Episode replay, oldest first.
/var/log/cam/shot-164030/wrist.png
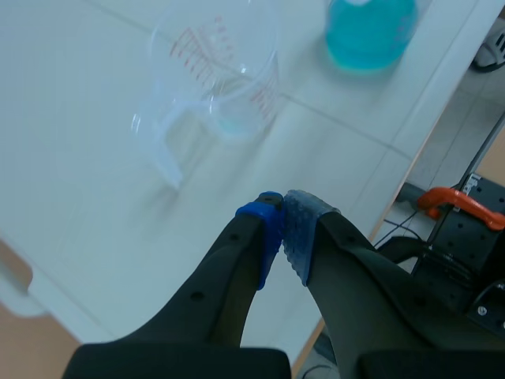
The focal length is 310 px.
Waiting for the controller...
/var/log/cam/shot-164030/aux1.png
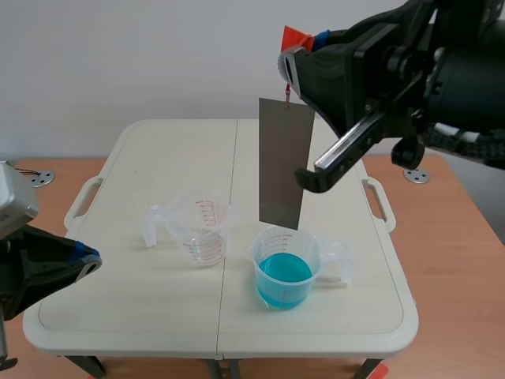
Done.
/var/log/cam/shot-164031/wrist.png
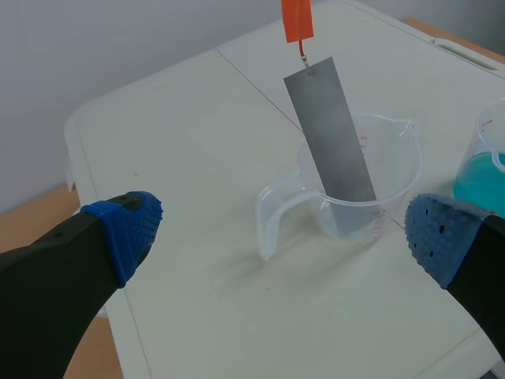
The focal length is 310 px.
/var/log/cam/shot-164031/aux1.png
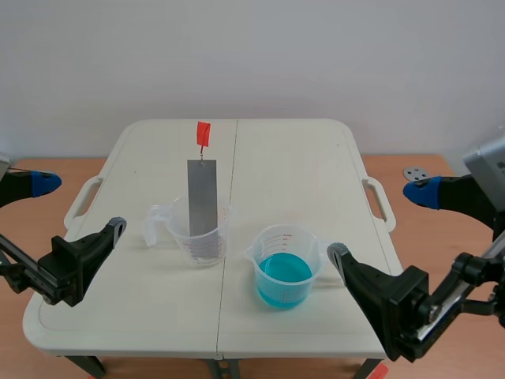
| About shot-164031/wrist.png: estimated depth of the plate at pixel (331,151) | 26.4 cm. |
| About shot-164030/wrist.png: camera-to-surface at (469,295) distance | 38.2 cm. |
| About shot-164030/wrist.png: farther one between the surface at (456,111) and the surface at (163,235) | The surface at (456,111). |
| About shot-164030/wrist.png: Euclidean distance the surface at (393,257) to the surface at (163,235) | 32.9 cm. |
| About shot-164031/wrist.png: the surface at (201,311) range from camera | 26.7 cm. |
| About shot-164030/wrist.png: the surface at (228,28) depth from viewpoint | 31.8 cm. |
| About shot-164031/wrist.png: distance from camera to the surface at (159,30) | 59.0 cm. |
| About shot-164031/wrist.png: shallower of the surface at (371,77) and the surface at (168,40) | The surface at (371,77). |
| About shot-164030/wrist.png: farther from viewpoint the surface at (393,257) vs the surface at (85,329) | The surface at (393,257). |
